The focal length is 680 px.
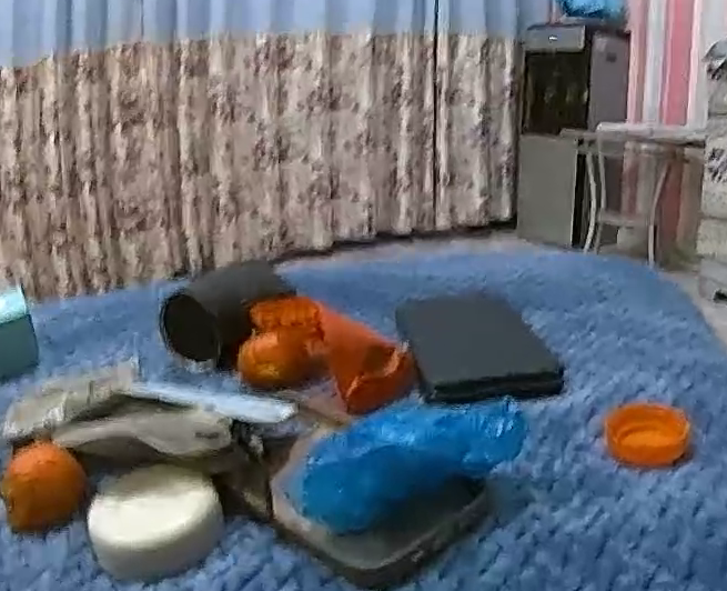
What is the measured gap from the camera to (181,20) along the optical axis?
2351mm

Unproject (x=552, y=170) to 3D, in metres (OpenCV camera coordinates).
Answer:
(0.794, -0.562, 2.894)

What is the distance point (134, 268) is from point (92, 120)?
0.57m

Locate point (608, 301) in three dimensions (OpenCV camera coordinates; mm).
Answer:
(180, 2, 485)

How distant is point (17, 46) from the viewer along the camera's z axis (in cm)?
206.5

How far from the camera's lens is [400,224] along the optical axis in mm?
3039

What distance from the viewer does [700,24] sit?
96.13 inches

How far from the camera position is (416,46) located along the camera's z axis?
284.1cm

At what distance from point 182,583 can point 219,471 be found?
0.06 m

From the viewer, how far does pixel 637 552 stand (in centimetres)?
22.3

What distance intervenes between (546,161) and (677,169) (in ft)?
2.00

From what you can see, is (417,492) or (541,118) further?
(541,118)

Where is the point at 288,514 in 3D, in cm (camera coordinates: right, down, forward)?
(-3.4, 8.9, 27.6)

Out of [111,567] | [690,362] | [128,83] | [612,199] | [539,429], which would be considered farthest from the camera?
[612,199]

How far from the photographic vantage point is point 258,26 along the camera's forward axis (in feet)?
8.25

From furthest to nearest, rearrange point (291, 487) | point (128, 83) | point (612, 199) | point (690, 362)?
point (612, 199)
point (128, 83)
point (690, 362)
point (291, 487)

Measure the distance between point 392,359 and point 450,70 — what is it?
109.47 inches

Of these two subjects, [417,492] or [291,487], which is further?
[291,487]

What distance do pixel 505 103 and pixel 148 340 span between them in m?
2.86

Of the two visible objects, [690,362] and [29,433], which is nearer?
[29,433]

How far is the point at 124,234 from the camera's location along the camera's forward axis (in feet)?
7.97

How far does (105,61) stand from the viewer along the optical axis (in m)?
2.23

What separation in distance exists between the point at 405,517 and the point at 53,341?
382mm
